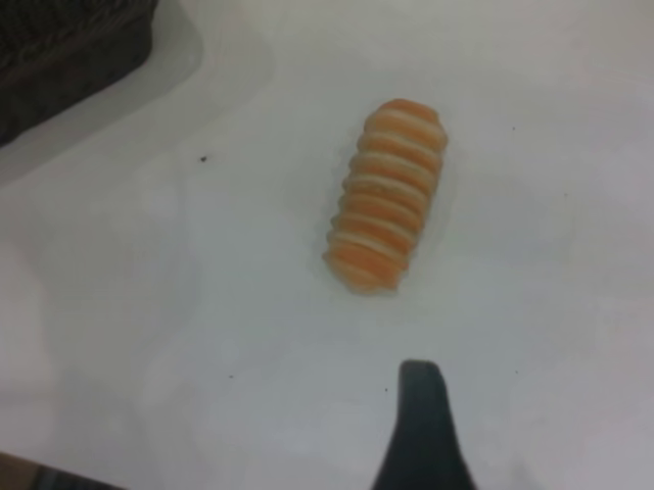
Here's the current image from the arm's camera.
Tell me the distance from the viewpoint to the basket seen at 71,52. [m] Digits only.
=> 0.452
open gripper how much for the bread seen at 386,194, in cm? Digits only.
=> 6.1
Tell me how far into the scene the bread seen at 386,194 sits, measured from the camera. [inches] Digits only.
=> 16.5
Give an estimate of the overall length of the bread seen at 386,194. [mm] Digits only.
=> 145
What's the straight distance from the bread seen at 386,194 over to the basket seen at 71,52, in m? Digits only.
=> 0.250
